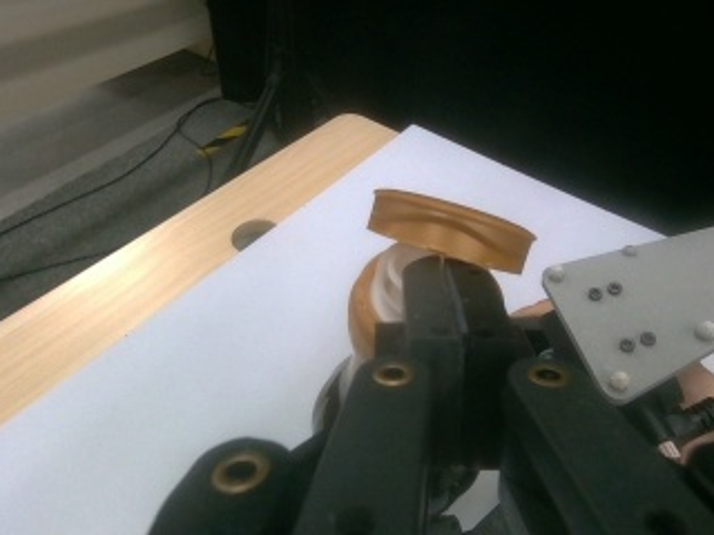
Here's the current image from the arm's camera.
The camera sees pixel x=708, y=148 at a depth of 65.6 cm.
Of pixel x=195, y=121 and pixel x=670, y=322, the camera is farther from pixel x=195, y=121.
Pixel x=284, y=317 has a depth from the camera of 40.0 cm.
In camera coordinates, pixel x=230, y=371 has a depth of 36.5 cm.
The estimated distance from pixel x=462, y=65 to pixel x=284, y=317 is 68.6 cm.
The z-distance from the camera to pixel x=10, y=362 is 38.7 cm.
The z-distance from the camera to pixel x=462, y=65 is 88.3 cm.
